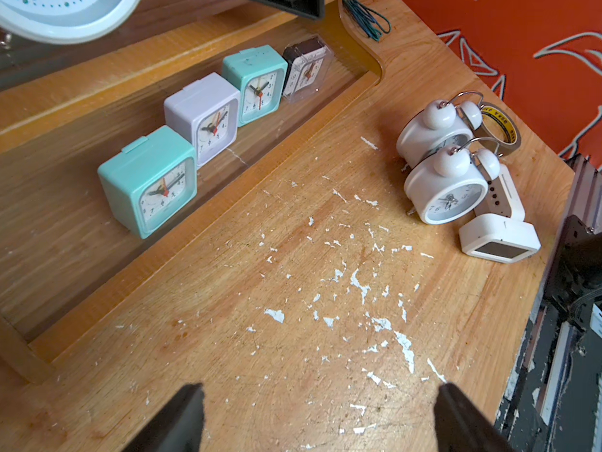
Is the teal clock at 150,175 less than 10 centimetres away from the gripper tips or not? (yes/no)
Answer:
No
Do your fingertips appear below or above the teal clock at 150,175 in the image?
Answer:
Below
